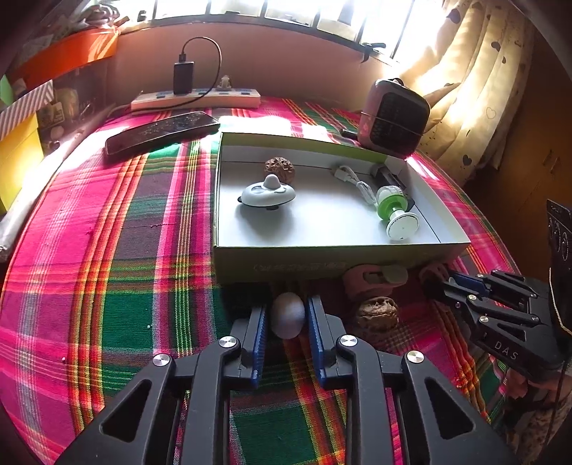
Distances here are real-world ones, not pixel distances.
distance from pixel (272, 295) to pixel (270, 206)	3 in.
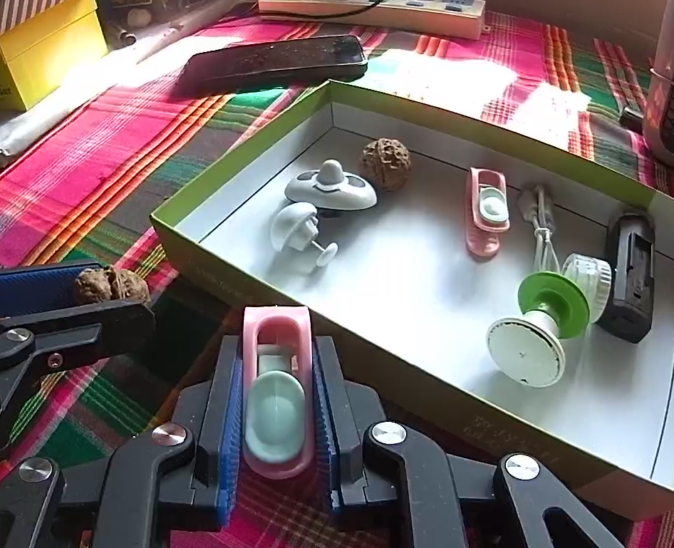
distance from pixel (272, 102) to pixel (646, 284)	11 in.
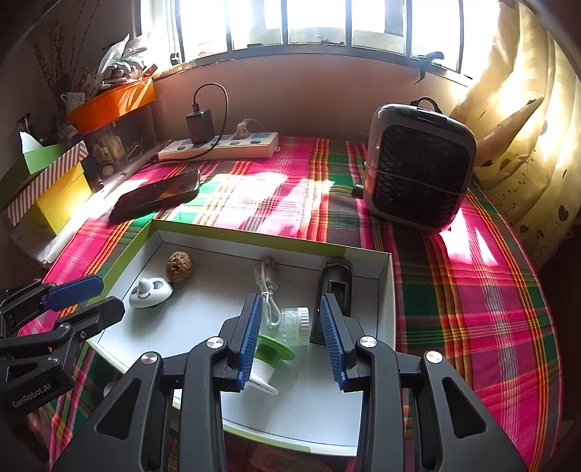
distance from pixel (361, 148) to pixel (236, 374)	18 in.
